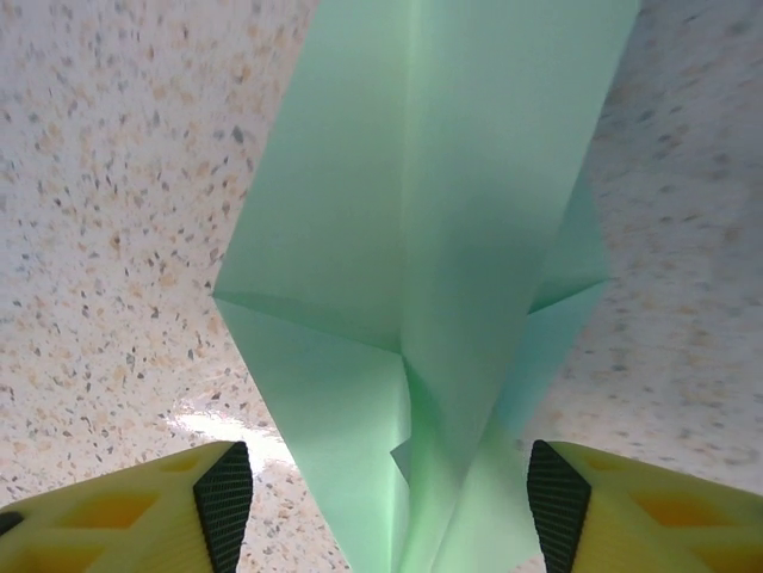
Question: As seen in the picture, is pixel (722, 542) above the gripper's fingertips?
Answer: No.

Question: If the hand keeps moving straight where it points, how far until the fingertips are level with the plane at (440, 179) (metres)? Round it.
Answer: 0.06 m from the fingertips.

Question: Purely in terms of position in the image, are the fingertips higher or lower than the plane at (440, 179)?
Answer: In the image, the fingertips appear lower than the plane at (440, 179).

